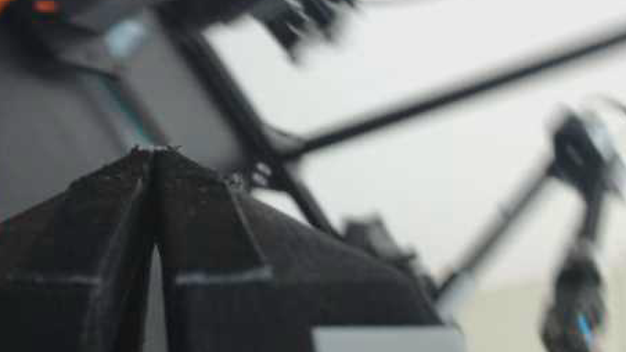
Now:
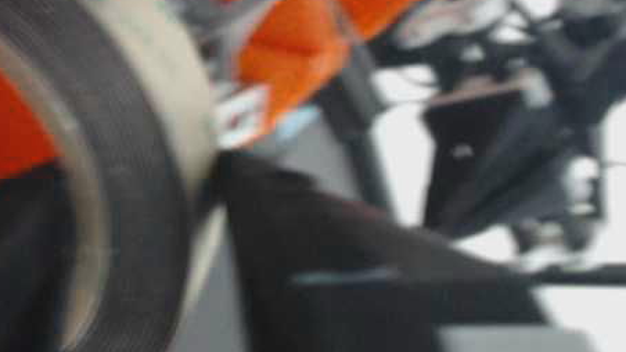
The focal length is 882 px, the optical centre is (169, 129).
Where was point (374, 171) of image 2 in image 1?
[216, 70]
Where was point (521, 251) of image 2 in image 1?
[293, 55]
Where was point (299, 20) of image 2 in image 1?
out of view
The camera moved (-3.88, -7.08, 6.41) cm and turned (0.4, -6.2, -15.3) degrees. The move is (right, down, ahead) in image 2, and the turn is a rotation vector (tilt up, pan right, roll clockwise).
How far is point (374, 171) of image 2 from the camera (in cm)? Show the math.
In image 1: (216, 70)
Lens distortion: small
Without the rotation = (216, 70) rotated by (-0.4, 6.2, 15.3) degrees = (325, 103)
Shift in y = 103 - 171 = -68 px
Pixels from centre = 103 - 129 = -26 px
Depth = (focal length * move down - pixels from centre * move ahead) / shift = (882 * (-7.08) - (-26) * 6.41) / (-68) = (-6244.56 - (-166.66)) / (-68) = -6077.9 / (-68) = 89.4 cm
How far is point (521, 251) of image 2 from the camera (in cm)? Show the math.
In image 1: (293, 55)
Lens distortion: small
Without the rotation = (293, 55) rotated by (-0.4, 6.2, 15.3) degrees = (406, 109)
Shift in y = 109 - 251 = -142 px
Pixels from centre = 109 - 129 = -20 px
Depth = (focal length * move down - pixels from centre * move ahead) / shift = (882 * (-7.08) - (-20) * 6.41) / (-142) = (-6244.56 - (-128.2)) / (-142) = -6116.36 / (-142) = 43.1 cm
